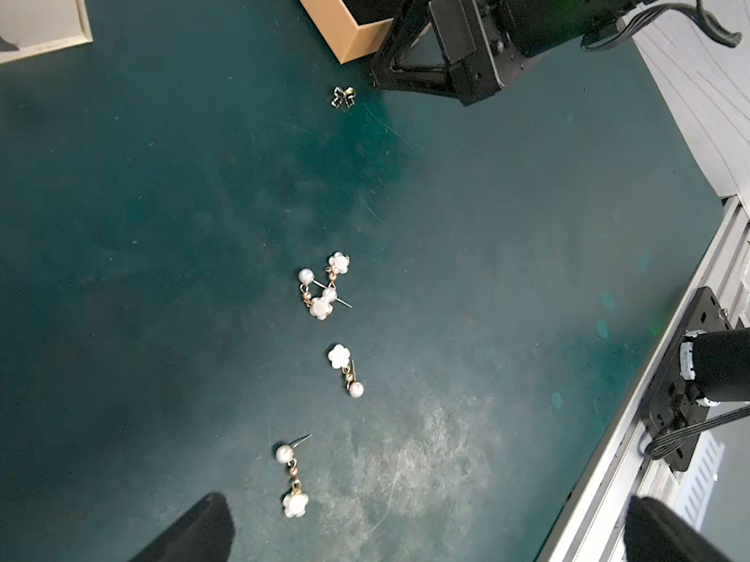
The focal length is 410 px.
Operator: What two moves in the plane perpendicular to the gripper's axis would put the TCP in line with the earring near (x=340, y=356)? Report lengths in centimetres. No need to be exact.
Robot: It's 5cm to the left and 4cm down.
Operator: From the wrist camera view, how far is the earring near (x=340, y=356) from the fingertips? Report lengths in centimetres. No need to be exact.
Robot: Estimated at 14cm.
